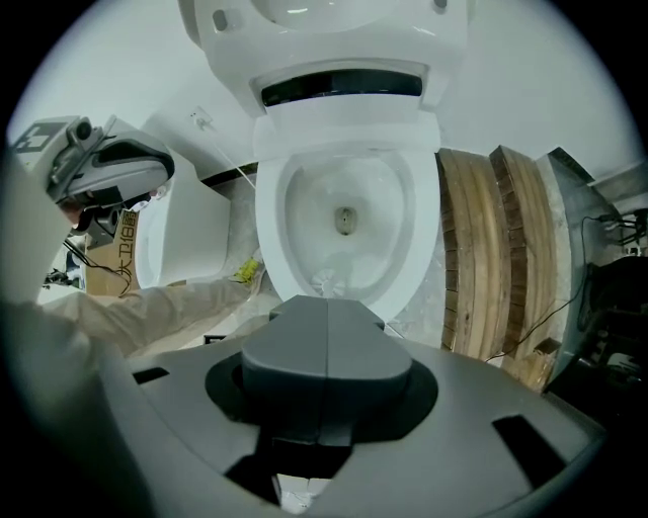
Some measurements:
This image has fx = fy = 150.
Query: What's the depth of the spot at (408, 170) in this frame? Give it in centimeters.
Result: 29.5 cm or so.
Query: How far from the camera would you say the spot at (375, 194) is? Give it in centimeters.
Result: 40.6 cm from the camera.
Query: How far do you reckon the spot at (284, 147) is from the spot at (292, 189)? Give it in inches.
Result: Looks like 4.1 in.
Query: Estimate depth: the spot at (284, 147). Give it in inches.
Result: Somewhere near 11.5 in.
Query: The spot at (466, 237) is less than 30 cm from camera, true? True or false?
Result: false
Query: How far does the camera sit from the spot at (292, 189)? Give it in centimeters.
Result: It's 36.2 cm away.
